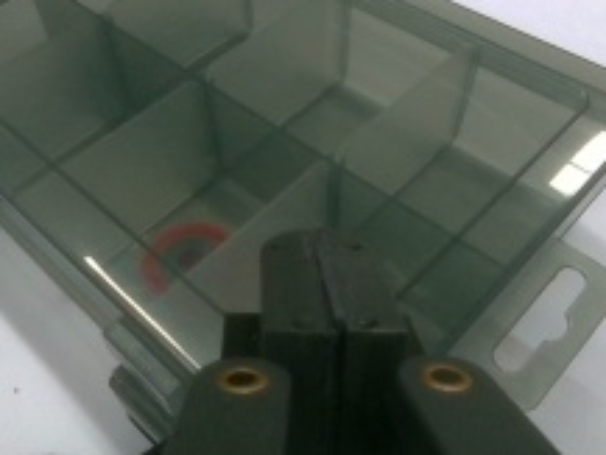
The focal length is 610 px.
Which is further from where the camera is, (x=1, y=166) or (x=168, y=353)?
(x=1, y=166)

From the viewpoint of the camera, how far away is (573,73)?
6.60 inches

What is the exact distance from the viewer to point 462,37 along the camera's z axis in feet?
0.601

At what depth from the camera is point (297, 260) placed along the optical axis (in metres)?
0.097

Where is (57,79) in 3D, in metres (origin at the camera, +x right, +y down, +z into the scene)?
(-0.080, -0.048, 0.193)

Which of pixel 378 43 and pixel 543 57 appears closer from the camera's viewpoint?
pixel 543 57

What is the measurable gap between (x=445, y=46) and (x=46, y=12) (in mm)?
135

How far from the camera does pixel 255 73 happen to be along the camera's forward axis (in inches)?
7.55

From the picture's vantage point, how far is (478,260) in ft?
0.429

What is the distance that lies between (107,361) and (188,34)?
0.125 m

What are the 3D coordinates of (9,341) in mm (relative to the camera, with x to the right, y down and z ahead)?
(-84, 33, 167)

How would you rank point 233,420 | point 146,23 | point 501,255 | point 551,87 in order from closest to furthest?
point 233,420
point 501,255
point 551,87
point 146,23

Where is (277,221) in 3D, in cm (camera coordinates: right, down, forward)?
(-0.6, -0.1, 13.5)

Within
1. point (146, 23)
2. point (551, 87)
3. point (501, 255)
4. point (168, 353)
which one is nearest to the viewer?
point (168, 353)

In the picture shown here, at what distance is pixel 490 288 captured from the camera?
0.116 m

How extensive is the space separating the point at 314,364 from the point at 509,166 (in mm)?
140

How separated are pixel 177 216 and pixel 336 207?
5.8cm

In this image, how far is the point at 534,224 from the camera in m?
0.144

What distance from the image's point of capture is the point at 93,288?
129 millimetres

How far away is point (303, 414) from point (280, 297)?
0.017 metres

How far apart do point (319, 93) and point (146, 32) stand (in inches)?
2.55

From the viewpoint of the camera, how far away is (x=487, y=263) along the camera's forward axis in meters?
0.132

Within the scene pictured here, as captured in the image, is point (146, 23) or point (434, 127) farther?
point (146, 23)
